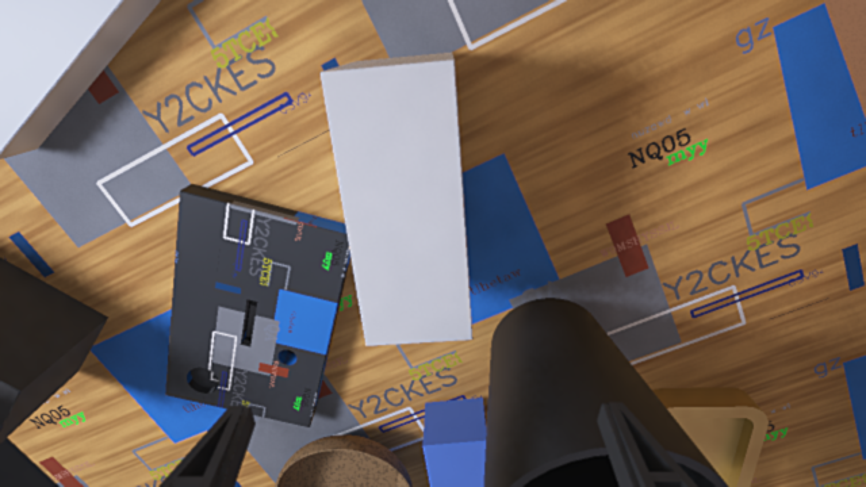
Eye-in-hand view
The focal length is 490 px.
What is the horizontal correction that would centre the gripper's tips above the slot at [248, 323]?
about 10.3 cm
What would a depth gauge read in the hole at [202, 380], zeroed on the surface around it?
about 0.5 cm
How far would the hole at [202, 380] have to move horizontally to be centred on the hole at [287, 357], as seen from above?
about 5.1 cm
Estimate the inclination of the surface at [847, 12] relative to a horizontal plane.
about 90°
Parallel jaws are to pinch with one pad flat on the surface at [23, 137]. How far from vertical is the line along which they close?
about 89°
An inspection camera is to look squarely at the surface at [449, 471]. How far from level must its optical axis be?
about 90°
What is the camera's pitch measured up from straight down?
about 23°
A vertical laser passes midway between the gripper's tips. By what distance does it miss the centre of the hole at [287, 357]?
about 9.7 cm
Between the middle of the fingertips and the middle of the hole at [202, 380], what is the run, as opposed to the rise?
about 14.6 cm
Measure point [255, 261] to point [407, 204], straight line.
about 10.6 cm
